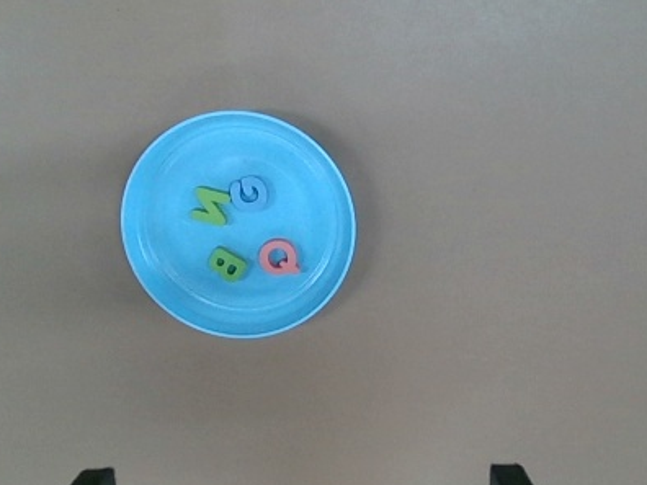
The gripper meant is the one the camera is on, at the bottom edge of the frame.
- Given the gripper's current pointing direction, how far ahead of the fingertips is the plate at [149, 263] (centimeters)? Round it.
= 39
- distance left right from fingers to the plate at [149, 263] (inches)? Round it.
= left 6
